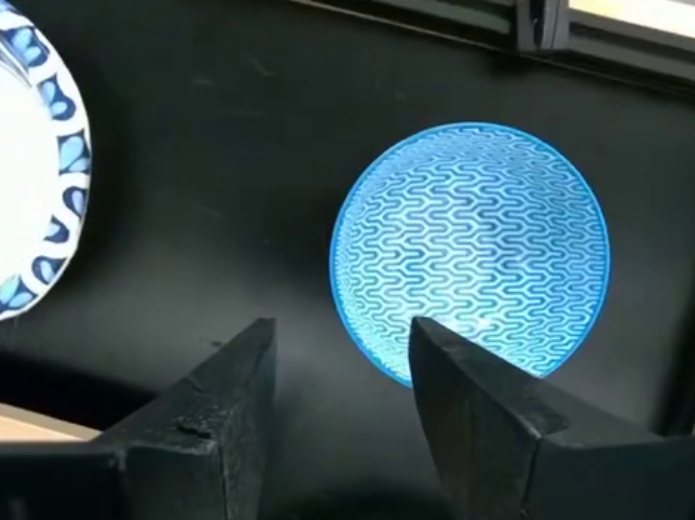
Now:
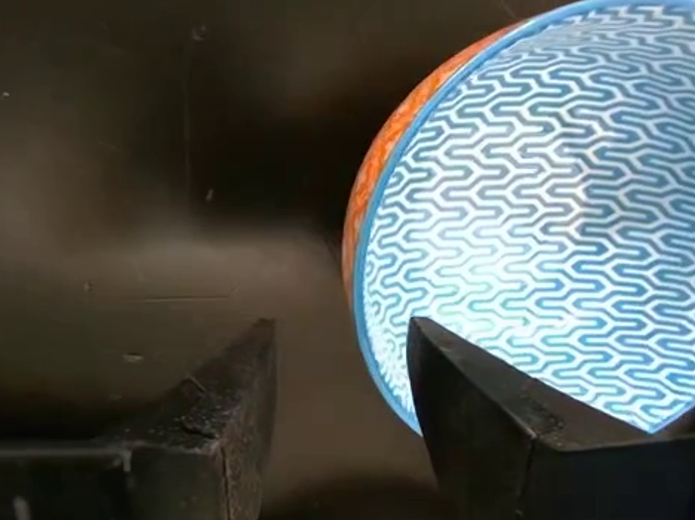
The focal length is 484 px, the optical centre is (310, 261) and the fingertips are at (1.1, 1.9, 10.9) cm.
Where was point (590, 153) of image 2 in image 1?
[500, 214]
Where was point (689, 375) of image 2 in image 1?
[560, 344]
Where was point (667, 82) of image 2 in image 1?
[518, 167]
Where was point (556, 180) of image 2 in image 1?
[480, 232]
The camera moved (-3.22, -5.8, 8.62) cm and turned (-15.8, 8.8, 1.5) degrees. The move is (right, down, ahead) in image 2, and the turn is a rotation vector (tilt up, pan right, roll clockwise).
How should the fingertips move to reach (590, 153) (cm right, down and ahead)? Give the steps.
Match in image 1: (500, 214)
Lens distortion: small
Without the rotation = (500, 214) rotated by (15.8, -8.8, -1.5) degrees = (425, 73)
Disparity in x = 425 - 590 = -165 px
Pixels from centre = 425 - 310 = 115 px
Depth = (focal length * move right - pixels from centre * move ahead) / disparity = (484 * (-3.22) - 115 * 8.62) / (-165) = (-1558.48 - 991.3) / (-165) = -2549.78 / (-165) = 15.5 cm
Right of the camera = (x - centre x) * depth / focal length = (590 - 310) * 15.5 / 484 = 9.0 cm
Down from the camera = (y - centre y) * depth / focal length = (153 - 261) * 15.5 / 484 = -3.5 cm
Offset = (right, down, depth) - fingertips = (9.0, -3.5, 15.5) - (1.1, 1.9, 10.9) = (7.9, -5.4, 4.6) cm
Between the fingers? no
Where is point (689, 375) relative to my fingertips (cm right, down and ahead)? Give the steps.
Match in image 1: (560, 344)
Lens distortion: small
Without the rotation = (560, 344) rotated by (15.8, -8.8, -1.5) degrees = (471, 203)
Disparity in x = 471 - 689 = -218 px
Pixels from centre = 471 - 310 = 161 px
Depth = (focal length * move right - pixels from centre * move ahead) / disparity = (484 * (-3.22) - 161 * 8.62) / (-218) = (-1558.48 - 1387.82) / (-218) = -2946.3 / (-218) = 13.5 cm
Right of the camera ~ 10.8 cm
Down from the camera ~ 3.2 cm
Offset = (right, down, depth) - fingertips = (10.8, 3.2, 13.5) - (1.1, 1.9, 10.9) = (9.7, 1.3, 2.6) cm
Between the fingers? no
